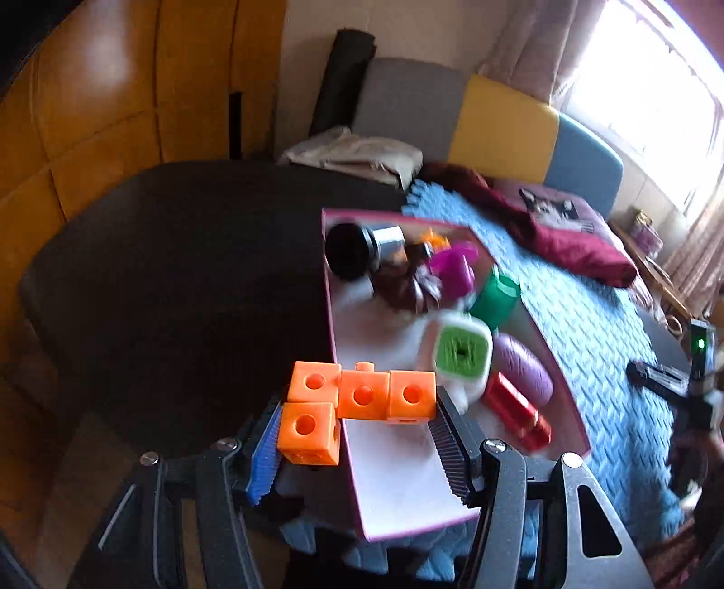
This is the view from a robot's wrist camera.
est. distance the point at [366, 346] to the point at [225, 344] (mm) ... 117
range to the point at [391, 367] (mm) ... 205
depth to the point at [366, 346] (mm) ... 215
the point at [225, 344] camera depth (mm) ... 211
farther from viewpoint the point at [196, 358] vs the point at [182, 244] ... point at [182, 244]
how much farther the point at [588, 231] is than the point at [578, 451] (mm) ... 420
the point at [391, 367] distance from the point at [578, 451] (mm) ... 177
line length the point at [196, 358] to the point at [588, 231] (mm) ... 924
